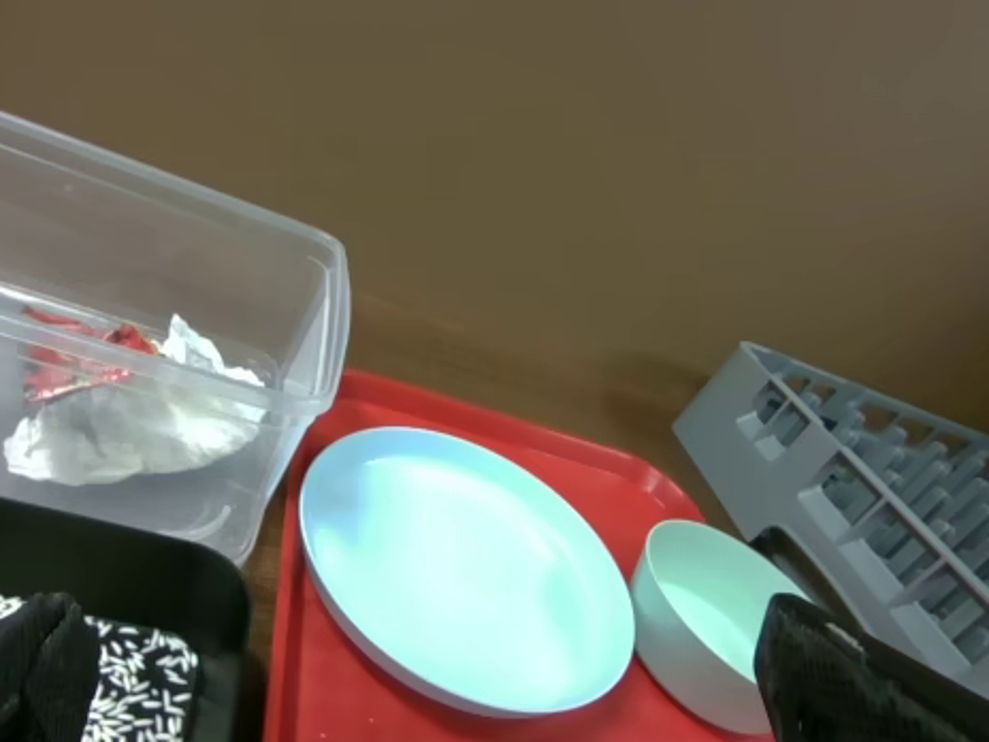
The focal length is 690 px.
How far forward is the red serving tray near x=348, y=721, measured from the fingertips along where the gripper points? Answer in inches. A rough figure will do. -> approximately 4 inches
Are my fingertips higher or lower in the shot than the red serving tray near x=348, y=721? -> higher
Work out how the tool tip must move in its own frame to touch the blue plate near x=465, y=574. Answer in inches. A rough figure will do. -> 1 inch to the right, 7 inches down, 8 inches forward
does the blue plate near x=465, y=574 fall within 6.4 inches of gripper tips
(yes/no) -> no
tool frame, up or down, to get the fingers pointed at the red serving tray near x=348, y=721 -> down
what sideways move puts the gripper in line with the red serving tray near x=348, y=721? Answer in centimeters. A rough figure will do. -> 3 centimeters to the left
